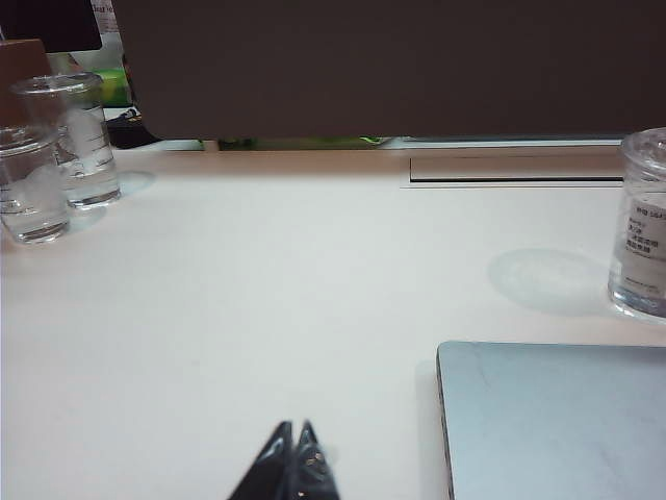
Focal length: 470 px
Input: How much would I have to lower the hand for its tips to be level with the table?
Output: 149 mm.
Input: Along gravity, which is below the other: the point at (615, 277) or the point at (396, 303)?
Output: The point at (396, 303).
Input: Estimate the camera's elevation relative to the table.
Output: 229 mm.
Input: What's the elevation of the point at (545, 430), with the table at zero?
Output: 22 mm.
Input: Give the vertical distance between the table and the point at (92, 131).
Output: 84 mm.
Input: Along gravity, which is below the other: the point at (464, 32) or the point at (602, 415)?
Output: The point at (602, 415).
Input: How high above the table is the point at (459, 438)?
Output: 22 mm.
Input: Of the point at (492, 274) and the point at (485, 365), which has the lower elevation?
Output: The point at (492, 274).
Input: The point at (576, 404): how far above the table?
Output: 21 mm.
